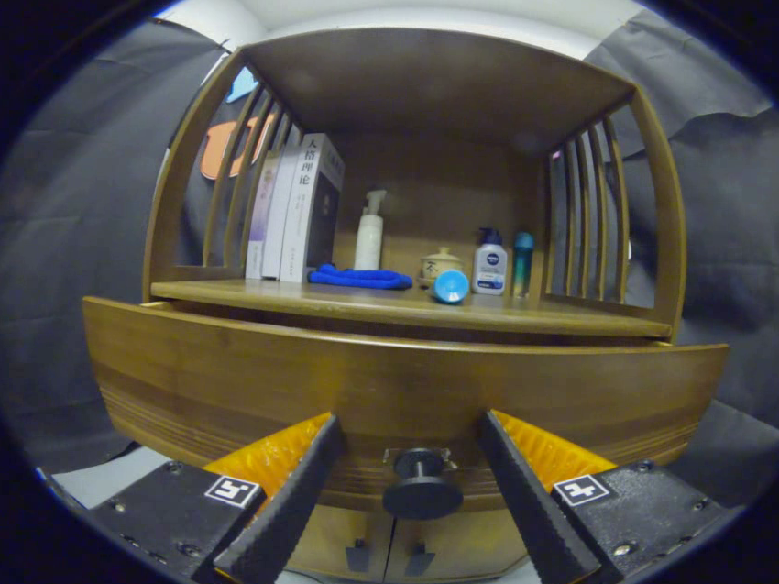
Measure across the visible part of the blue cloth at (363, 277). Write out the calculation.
Real size ≈ 15.0 cm
Edge pixels: (312, 272), (411, 282)
Apparent size = √((411 − 312)² + (282 − 272)²) = 100 px
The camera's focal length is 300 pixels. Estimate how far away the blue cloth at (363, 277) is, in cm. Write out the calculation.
Distance = focal length × real size ÷ apparent size = 300 × 15.0 ÷ 100 = 45.0 cm
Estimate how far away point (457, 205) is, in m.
0.542
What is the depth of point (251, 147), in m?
0.342
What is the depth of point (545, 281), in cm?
53.7
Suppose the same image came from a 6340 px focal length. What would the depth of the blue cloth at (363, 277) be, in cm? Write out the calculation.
Distance = focal length × real size ÷ apparent size = 6340 × 15.0 ÷ 100 = 951.0 cm
